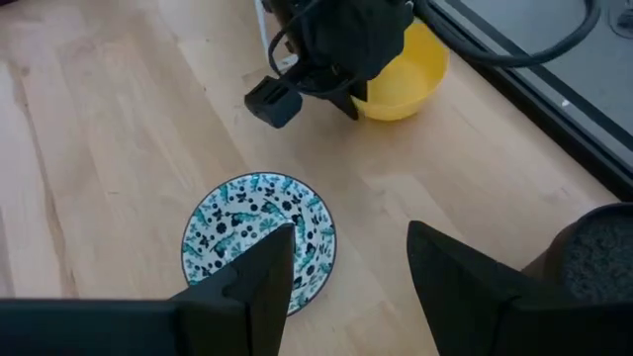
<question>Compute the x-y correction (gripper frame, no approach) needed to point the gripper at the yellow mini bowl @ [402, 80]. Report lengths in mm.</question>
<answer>88 to the right, 33 up</answer>
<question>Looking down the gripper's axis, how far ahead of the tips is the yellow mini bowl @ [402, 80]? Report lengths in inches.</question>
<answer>11.8</answer>
